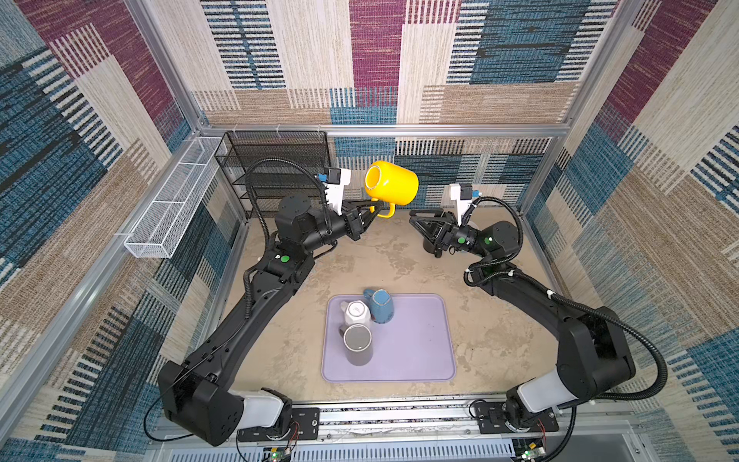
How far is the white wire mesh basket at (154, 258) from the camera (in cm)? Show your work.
Actual span: about 7.5 cm
Edges: (137, 257), (171, 258)
Span in the image = sqrt((171 - 137)^2 + (258 - 257)^2) = 34 px
Focal length: about 290 px
Distance = focal length * actual span / span in the image = 290 * 7.5 / 34 = 64.0 cm
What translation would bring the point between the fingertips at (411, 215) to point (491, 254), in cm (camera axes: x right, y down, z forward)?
16.8, 8.9, -4.7
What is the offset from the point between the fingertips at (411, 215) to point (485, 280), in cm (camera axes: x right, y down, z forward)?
15.6, 14.6, -4.4
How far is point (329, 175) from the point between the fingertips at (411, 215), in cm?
21.9
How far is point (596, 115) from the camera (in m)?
0.86
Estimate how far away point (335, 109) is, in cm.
92.7
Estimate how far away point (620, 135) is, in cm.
77.4
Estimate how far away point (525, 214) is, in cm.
126.4
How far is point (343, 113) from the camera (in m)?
0.94
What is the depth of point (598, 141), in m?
0.85
